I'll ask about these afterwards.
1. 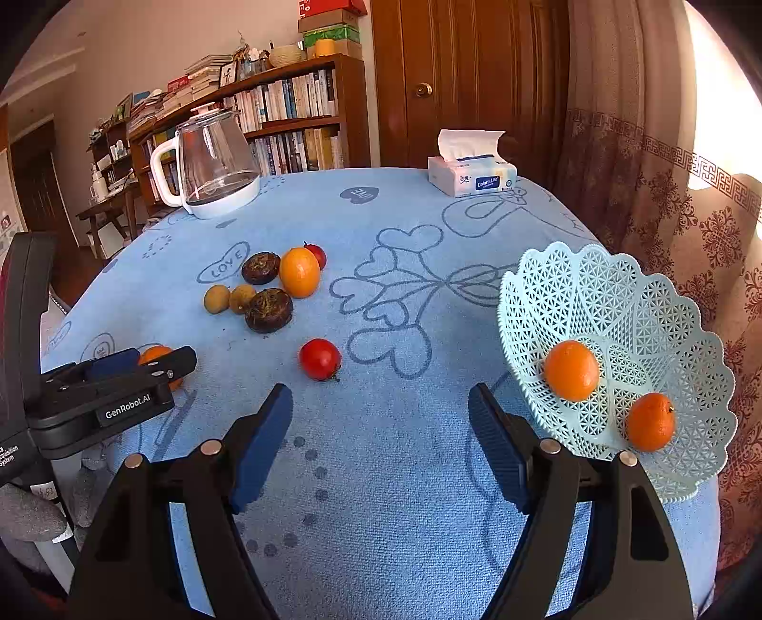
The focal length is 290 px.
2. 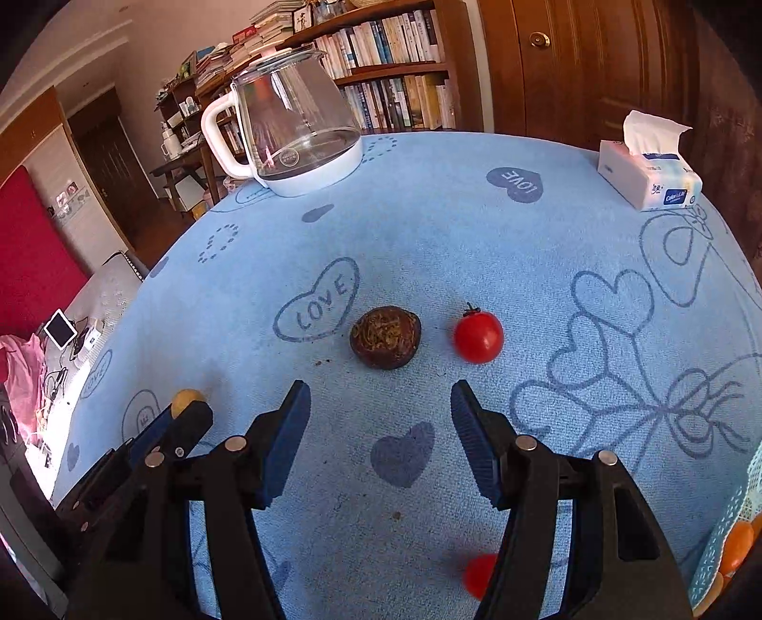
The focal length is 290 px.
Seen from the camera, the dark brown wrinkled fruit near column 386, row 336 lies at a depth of 16.2cm.
